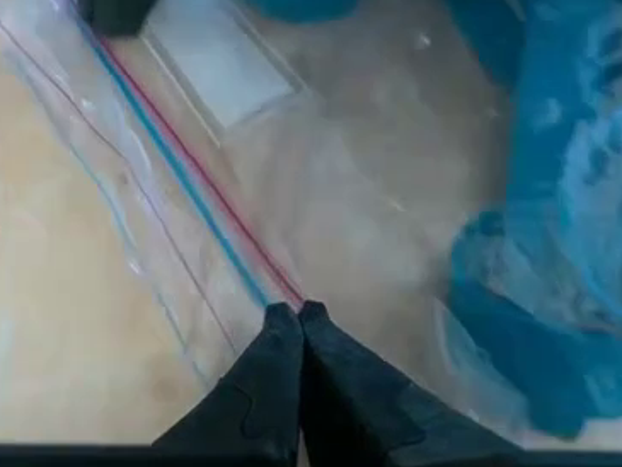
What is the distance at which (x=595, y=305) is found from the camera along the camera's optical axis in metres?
0.125

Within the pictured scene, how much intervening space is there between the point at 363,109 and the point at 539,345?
7.9 cm

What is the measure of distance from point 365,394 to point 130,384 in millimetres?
73

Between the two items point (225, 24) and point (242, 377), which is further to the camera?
point (225, 24)

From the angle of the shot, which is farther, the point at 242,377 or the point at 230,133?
the point at 230,133

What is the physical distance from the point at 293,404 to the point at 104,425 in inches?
2.82

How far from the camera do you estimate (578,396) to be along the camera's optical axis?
0.417 ft

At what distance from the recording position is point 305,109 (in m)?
0.162

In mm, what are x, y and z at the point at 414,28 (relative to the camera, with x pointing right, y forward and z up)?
(32, 180, 64)

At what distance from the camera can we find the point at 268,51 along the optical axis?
167 millimetres

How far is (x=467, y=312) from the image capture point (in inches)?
5.37

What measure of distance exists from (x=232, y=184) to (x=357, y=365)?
0.079m

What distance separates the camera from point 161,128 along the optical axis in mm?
151

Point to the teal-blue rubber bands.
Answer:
(592, 246)

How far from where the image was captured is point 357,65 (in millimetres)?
171

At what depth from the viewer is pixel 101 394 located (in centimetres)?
12.4

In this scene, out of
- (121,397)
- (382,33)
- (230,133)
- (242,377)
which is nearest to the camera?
(242,377)

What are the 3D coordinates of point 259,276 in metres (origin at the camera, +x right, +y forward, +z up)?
(-0.013, 0.140, -0.011)
